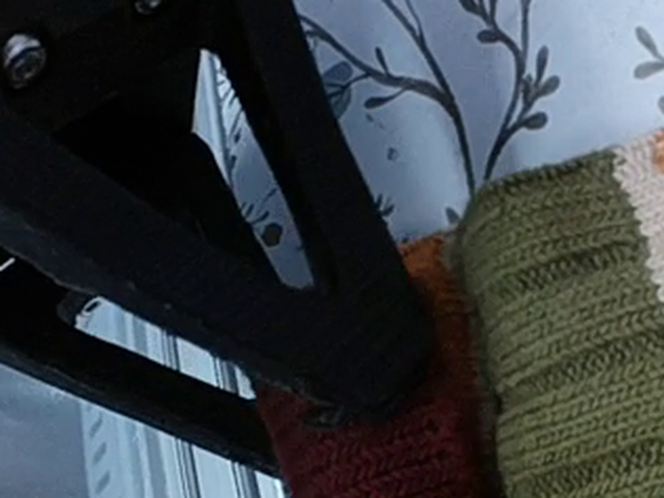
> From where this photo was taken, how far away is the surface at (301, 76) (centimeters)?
approx. 10.0 centimeters
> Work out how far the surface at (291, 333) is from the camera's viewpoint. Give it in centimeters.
approx. 8.8 centimeters
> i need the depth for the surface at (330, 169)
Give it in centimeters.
approx. 9.8 centimeters
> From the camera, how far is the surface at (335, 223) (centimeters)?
approx. 9.5 centimeters
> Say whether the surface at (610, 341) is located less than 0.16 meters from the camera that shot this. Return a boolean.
true
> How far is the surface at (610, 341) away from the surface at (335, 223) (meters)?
approx. 0.039 meters
